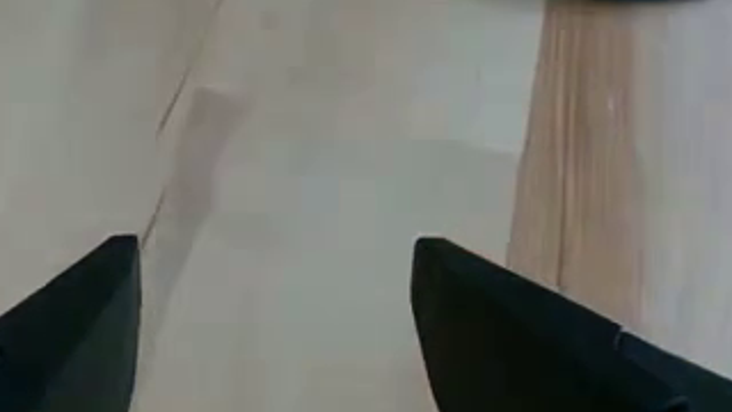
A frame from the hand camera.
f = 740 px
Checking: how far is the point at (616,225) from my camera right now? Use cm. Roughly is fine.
22 cm

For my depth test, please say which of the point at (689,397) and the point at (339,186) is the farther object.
the point at (339,186)

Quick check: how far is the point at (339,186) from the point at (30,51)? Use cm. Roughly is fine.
10 cm

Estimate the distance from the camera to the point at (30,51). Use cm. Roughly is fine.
20 cm

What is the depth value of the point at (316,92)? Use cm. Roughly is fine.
21 cm

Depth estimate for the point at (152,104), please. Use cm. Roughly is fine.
20 cm

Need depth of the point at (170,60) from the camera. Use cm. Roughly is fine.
20 cm

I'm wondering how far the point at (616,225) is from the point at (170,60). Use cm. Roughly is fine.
13 cm

